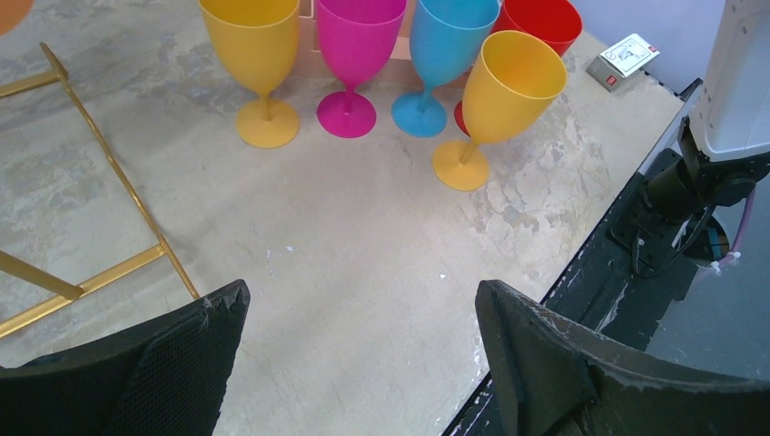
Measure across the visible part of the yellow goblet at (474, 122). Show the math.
Actual span ~ 18.2 cm
Opposite edges: (434, 171), (542, 42)
Span in pixels = sqrt((542 - 434)**2 + (171 - 42)**2) = 168 px
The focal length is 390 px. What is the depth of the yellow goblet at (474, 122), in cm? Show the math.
Depth = focal length * actual span / span in pixels = 390 * 18.2 / 168 = 42.2 cm
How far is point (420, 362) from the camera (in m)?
0.379
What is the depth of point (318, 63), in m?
0.494
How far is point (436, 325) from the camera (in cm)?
39.8
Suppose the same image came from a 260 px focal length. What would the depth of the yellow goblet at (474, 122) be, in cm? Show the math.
Depth = focal length * actual span / span in pixels = 260 * 18.2 / 168 = 28.2 cm
